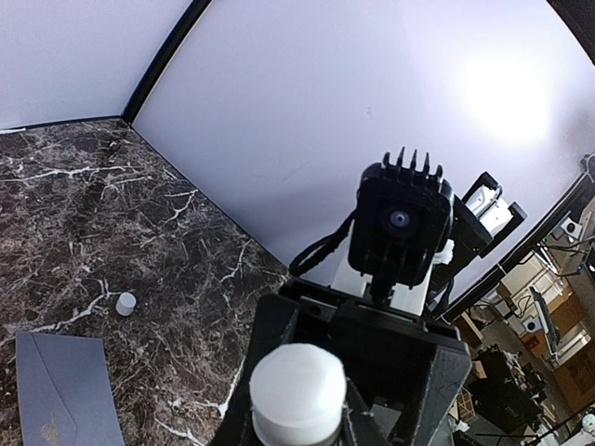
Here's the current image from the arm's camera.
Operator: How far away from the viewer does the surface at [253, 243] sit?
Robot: 73.3cm.
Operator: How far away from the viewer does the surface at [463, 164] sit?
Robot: 64.9cm.
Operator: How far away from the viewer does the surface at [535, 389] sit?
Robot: 254.9cm.
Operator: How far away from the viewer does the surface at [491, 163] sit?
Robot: 63.1cm.
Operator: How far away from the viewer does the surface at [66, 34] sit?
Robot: 41.4cm.
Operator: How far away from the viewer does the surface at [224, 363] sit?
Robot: 43.1cm.
